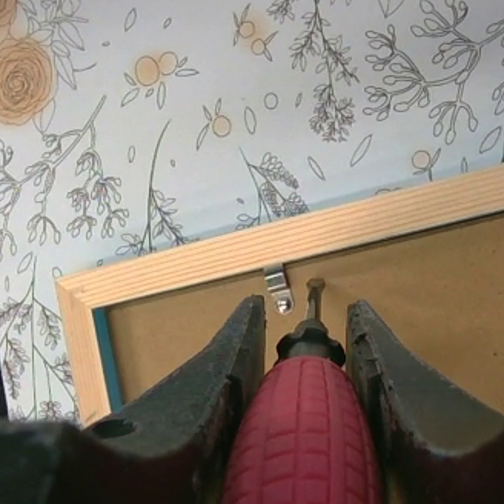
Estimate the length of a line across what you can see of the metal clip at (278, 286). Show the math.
Actual size ≈ 1.8 cm
Opposite edges: (271, 266), (287, 313)
Apparent size = √((287 − 271)² + (313 − 266)²) = 50 px
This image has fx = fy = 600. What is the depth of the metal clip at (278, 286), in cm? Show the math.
Depth = focal length × actual size / apparent size = 600 × 1.8 / 50 = 21.6 cm
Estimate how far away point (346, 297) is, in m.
0.22
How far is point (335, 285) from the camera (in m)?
0.22
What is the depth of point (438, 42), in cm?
22.3
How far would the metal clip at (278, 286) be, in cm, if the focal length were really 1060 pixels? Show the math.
Depth = focal length × actual size / apparent size = 1060 × 1.8 / 50 = 38.2 cm
